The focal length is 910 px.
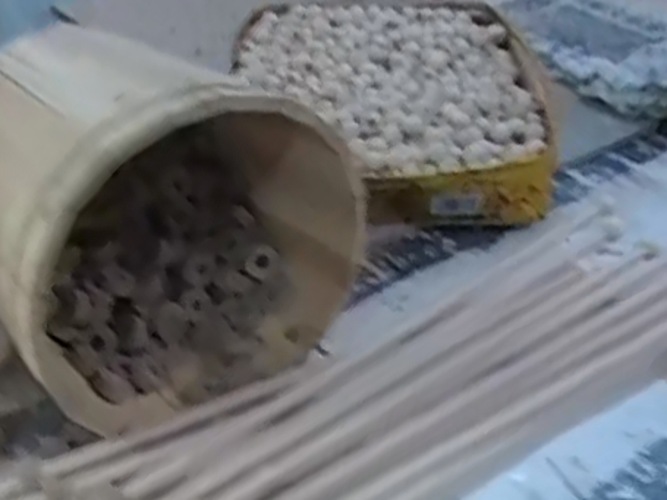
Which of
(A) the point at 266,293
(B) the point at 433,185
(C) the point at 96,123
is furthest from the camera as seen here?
(B) the point at 433,185

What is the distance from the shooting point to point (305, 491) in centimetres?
53.9

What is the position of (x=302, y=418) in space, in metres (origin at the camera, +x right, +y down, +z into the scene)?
(-0.019, 0.106, 0.573)

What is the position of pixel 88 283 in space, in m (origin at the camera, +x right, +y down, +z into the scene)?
(-0.168, 0.023, 0.616)

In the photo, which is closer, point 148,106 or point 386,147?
point 148,106

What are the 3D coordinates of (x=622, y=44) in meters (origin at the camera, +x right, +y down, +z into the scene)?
(0.339, -0.242, 1.098)

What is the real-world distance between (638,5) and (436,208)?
54.6 cm

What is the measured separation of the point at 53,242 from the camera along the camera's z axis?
466 mm

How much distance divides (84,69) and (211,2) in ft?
3.708

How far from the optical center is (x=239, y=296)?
64.9 cm

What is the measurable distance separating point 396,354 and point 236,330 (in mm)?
113

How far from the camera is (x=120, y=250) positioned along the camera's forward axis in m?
0.652

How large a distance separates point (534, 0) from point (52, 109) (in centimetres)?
86.9

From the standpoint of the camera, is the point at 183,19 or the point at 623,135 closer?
the point at 623,135

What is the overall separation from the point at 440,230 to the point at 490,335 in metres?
0.154

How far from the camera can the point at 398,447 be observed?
1.889ft

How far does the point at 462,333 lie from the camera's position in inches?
25.53

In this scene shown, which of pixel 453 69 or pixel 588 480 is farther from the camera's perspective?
pixel 453 69

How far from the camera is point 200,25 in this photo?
1.546 m

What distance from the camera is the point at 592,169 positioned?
0.869 m

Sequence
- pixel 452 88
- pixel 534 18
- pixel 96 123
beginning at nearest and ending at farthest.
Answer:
pixel 96 123 → pixel 452 88 → pixel 534 18

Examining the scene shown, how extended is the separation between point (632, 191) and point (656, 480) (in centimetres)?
34.1

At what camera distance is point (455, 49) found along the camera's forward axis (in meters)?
0.944
